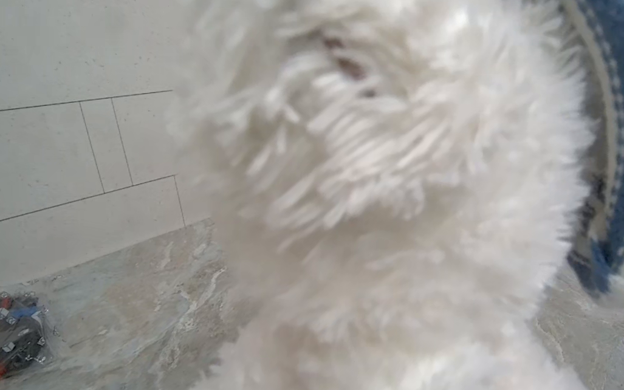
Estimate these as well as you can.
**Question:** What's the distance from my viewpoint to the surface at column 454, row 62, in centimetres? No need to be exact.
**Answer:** 6 centimetres

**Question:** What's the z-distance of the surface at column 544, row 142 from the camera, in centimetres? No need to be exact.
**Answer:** 7 centimetres

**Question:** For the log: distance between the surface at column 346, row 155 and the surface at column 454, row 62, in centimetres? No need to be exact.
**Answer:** 2 centimetres

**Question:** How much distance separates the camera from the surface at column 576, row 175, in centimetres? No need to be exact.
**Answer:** 7 centimetres

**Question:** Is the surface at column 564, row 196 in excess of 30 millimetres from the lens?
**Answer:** Yep

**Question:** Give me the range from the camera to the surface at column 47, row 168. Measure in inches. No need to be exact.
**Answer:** 24 inches

